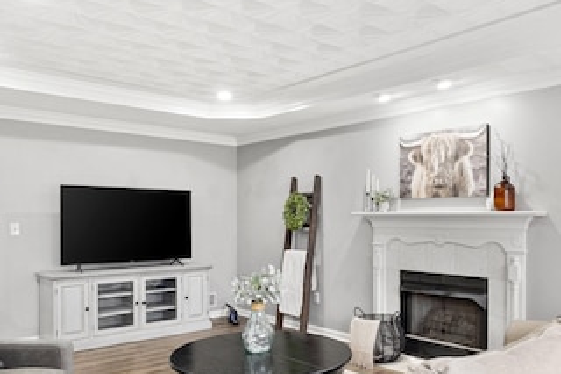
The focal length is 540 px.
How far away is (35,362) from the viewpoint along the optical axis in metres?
3.15

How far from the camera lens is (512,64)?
3.74 metres

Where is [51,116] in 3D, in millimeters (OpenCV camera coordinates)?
(-2245, -672, 5717)

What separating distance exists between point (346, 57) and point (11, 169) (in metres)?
3.51

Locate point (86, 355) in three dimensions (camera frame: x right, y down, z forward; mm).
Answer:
(-1806, 1604, 5164)

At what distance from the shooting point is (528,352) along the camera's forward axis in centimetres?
134

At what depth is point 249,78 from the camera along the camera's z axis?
4716mm

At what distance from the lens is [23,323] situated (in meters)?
5.49

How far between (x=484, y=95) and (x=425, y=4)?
151cm

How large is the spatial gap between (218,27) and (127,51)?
90 cm

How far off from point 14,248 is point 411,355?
156 inches

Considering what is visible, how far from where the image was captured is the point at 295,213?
5856mm

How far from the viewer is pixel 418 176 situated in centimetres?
475

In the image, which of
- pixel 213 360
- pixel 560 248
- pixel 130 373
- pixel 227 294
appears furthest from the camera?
pixel 227 294

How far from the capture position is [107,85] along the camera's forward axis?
201 inches

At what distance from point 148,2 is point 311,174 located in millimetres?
3144

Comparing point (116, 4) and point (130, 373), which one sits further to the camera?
point (130, 373)

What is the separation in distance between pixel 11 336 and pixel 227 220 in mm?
2709

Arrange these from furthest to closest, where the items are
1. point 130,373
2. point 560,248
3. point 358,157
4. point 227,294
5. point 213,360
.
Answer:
1. point 227,294
2. point 358,157
3. point 130,373
4. point 560,248
5. point 213,360

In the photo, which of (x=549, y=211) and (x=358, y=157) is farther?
(x=358, y=157)

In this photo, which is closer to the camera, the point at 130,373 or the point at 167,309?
the point at 130,373

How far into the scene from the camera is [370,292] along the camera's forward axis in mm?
5186

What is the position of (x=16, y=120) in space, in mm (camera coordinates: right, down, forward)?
(-2517, -617, 5584)
